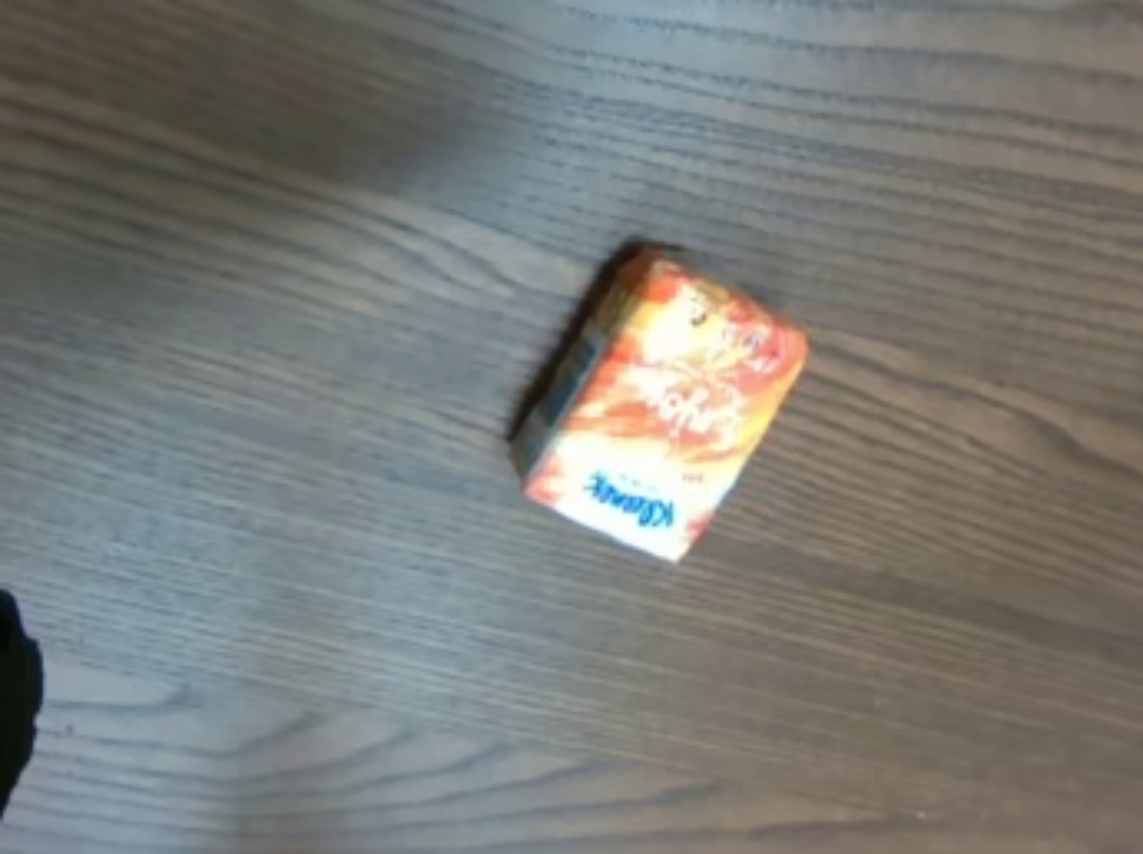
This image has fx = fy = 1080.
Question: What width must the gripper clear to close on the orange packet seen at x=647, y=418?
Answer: About 5.7 centimeters, judging by the image.

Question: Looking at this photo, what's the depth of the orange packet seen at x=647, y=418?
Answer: Looks like 28.7 centimeters.

